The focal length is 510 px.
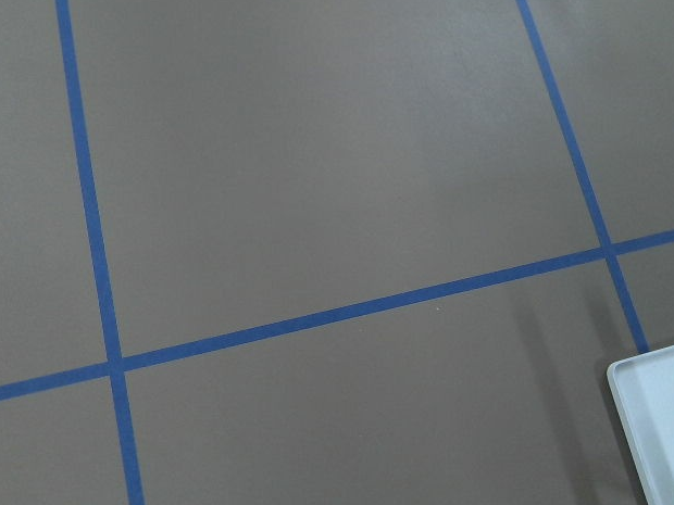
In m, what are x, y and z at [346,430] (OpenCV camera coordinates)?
(0.007, 0.130, 0.368)

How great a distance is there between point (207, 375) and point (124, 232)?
0.125 meters

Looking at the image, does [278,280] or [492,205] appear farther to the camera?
[492,205]

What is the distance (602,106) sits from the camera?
45.1cm

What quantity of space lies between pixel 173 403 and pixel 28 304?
0.127 meters

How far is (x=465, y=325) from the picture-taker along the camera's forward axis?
0.394 meters

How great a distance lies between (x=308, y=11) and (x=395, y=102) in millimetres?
112

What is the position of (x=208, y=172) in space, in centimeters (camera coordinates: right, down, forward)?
(-10.2, -6.4, 40.2)

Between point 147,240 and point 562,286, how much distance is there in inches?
13.00

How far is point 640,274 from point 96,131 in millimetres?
457

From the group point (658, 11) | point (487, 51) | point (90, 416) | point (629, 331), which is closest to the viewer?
point (90, 416)

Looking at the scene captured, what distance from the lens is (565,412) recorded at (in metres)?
0.386

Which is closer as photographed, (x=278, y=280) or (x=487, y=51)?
(x=278, y=280)

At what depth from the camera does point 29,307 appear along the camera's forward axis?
367 millimetres

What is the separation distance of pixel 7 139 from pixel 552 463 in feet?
1.590

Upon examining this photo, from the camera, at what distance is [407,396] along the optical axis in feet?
1.240

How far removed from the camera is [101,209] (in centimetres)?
38.7

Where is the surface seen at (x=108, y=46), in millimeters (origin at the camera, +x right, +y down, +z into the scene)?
(-188, -170, 417)

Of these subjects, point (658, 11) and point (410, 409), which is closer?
point (410, 409)

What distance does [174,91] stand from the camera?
414 mm

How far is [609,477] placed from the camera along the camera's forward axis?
0.379 m

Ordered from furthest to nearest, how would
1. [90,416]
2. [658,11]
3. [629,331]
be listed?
[658,11] > [629,331] > [90,416]

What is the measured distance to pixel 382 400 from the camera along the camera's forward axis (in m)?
0.376
